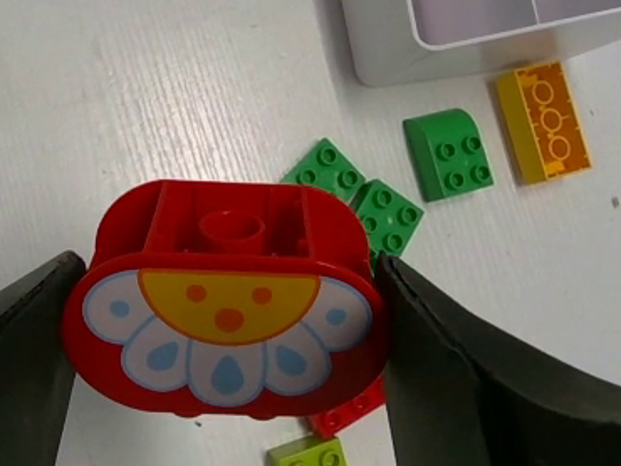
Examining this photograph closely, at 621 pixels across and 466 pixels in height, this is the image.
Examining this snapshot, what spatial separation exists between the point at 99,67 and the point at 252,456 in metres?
0.20

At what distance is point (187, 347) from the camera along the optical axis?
12.3 centimetres

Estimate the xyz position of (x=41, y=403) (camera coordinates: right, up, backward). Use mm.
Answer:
(-48, -30, -114)

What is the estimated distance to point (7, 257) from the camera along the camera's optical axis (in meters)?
0.29

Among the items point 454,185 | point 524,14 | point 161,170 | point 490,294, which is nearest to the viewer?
point 524,14

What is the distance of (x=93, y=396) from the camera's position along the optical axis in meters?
0.30

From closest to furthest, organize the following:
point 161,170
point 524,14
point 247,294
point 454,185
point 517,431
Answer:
point 517,431, point 247,294, point 524,14, point 161,170, point 454,185

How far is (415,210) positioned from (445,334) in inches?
9.52

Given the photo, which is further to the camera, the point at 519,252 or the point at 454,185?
the point at 519,252

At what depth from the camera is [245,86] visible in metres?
0.34

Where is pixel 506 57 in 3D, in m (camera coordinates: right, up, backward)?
(0.100, 0.090, -0.340)

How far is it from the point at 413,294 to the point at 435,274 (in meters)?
0.25

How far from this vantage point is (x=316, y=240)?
0.14 metres

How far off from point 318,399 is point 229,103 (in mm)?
231

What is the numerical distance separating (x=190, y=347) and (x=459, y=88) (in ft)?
0.97

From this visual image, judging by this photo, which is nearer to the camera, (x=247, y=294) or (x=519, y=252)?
(x=247, y=294)

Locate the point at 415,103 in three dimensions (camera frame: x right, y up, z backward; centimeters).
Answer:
(5.8, 7.3, -36.9)

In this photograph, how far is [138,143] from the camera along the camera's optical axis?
318mm

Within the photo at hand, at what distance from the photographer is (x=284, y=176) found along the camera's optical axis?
0.34 metres

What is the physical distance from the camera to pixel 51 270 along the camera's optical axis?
0.13 meters

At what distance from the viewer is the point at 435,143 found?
350 mm

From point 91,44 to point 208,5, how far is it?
0.07m
